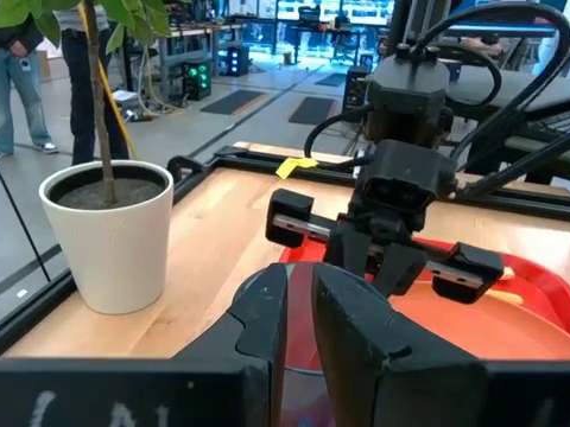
**Question:** Say whether the spot at column 525, row 185 sits closer to the lens than the spot at column 295, row 84 does.
**Answer:** yes

**Question:** Estimate depth: the spot at column 298, row 55. Reply in plain English.
**Answer:** The spot at column 298, row 55 is at a depth of 5.876 meters.

**Question:** Estimate depth: the spot at column 51, row 336. Reply in plain English.
**Answer:** The spot at column 51, row 336 has a depth from the camera of 0.380 meters.

**Question:** Find the depth of the spot at column 93, row 216. Reply in plain English.
**Answer:** In camera coordinates, the spot at column 93, row 216 has a depth of 0.338 meters.

**Question:** Which is the far one, the spot at column 349, row 211 or the spot at column 157, row 65? Reply in plain English.
**Answer:** Of the spot at column 349, row 211 and the spot at column 157, row 65, the more remote from the camera is the spot at column 157, row 65.

**Question:** What distance is there between the spot at column 525, row 185 and the spot at column 349, row 211? Reply in plain English.
**Answer:** Straight-line distance, the spot at column 525, row 185 to the spot at column 349, row 211: 0.669 meters.

